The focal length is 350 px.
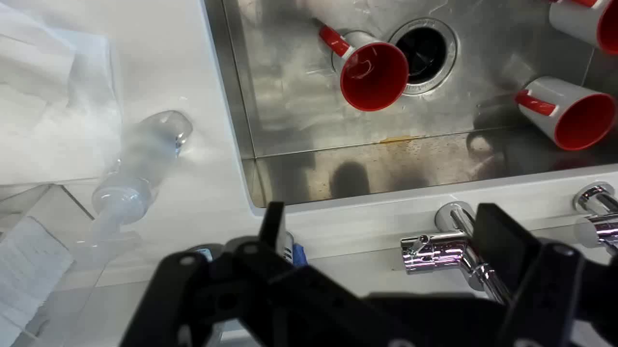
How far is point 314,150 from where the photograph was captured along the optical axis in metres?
0.61

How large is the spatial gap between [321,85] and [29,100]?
36.6 centimetres

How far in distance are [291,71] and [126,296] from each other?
0.41 metres

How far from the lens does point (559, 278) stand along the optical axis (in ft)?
0.31

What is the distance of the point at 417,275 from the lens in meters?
0.48

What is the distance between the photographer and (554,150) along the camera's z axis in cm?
55.2

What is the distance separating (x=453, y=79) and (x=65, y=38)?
1.702 ft

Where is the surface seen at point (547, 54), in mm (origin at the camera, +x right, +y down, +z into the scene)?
(374, -191, 562)

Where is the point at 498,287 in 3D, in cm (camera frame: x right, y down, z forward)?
(19.6, 11.8, 37.0)

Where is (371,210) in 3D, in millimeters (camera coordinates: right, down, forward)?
(82, 48, 483)

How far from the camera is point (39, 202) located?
0.42m

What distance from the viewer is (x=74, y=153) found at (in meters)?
0.39

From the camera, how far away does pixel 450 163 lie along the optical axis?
546 millimetres

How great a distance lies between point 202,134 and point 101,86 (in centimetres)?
10.8

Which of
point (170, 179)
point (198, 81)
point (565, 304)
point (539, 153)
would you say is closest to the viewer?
point (565, 304)

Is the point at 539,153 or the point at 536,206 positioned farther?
the point at 539,153

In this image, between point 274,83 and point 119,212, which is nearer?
point 119,212

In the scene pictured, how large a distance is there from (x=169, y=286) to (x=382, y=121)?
1.777 feet

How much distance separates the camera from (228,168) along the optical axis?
1.401ft

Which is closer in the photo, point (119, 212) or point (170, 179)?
point (119, 212)

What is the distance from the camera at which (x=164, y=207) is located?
0.45m

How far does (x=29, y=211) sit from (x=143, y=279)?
174 mm

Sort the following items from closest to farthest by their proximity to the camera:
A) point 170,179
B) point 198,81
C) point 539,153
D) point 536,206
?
point 198,81 → point 170,179 → point 536,206 → point 539,153
